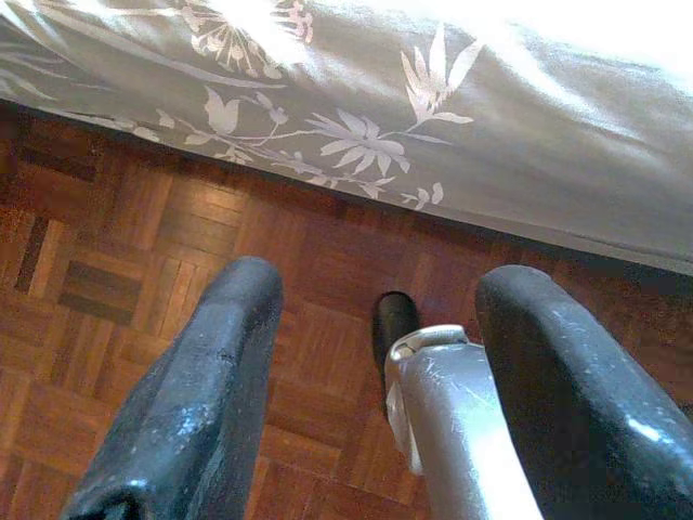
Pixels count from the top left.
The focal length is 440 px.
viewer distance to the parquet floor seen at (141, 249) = 70 centimeters
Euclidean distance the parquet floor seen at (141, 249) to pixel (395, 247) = 40 centimeters
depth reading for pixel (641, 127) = 26 centimeters
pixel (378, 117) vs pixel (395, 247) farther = pixel (395, 247)
